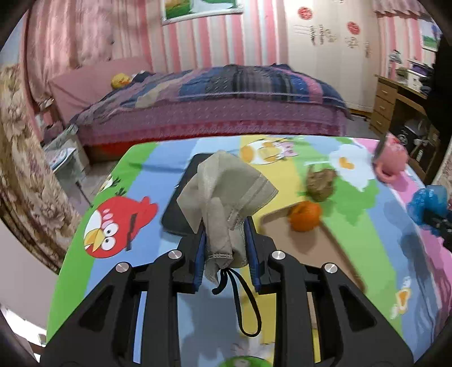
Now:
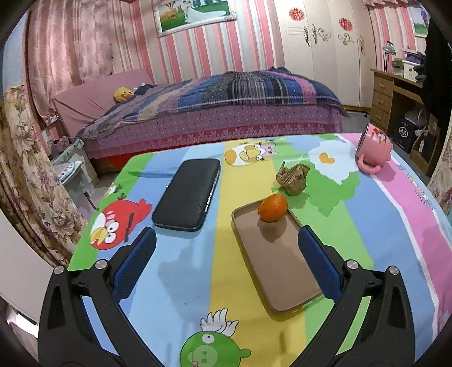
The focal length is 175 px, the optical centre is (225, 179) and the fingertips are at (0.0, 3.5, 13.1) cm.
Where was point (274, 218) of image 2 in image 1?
[308, 228]
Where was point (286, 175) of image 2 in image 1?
[317, 180]
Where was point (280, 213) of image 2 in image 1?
[315, 223]
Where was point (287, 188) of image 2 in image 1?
[315, 194]
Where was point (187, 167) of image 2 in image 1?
[200, 162]
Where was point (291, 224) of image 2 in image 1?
[322, 234]
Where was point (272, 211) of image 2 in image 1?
[308, 220]
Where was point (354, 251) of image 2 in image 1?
[379, 263]
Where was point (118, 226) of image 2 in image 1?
[118, 229]
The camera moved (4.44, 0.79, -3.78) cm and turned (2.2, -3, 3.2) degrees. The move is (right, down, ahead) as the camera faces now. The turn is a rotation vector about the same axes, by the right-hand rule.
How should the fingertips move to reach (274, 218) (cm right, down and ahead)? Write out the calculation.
Same point in image 1: (308, 228)
Lens distortion: too large to triangulate
Depth ≈ 20.5 cm
Right of the camera ≈ 6.0 cm
Down from the camera ≈ 4.7 cm
From the fingertips = (right, down, depth) - fingertips = (6.0, 4.7, 20.5) - (0.0, 3.5, 13.1) = (6.0, 1.2, 7.4) cm
Between the fingers? no
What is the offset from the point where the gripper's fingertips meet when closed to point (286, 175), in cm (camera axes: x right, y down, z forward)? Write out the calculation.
Same point in image 1: (317, 180)
Lens distortion: too large to triangulate
Depth ≈ 23.9 cm
Right of the camera ≈ 8.7 cm
Down from the camera ≈ -0.6 cm
From the fingertips = (right, down, depth) - fingertips = (8.7, -0.6, 23.9) - (0.0, 3.5, 13.1) = (8.7, -4.1, 10.8) cm
Between the fingers? no
